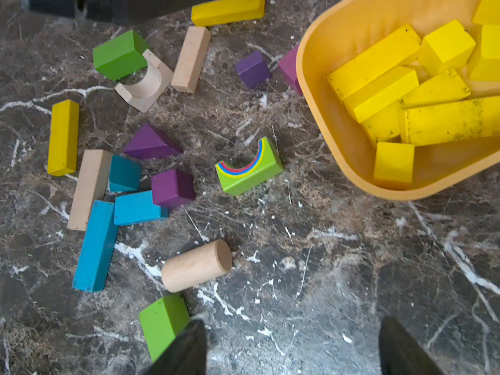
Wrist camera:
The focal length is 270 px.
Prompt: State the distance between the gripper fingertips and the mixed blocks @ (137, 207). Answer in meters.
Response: 0.262 m

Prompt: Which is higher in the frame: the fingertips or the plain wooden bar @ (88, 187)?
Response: the plain wooden bar @ (88, 187)

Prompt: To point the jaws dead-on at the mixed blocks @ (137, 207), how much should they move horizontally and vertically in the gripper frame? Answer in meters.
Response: left by 0.169 m, down by 0.073 m

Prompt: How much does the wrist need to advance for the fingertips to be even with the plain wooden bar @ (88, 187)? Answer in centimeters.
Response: 21.5 cm

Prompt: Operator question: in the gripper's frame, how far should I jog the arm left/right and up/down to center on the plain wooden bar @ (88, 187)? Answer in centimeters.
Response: left by 23.8 cm, down by 6.5 cm

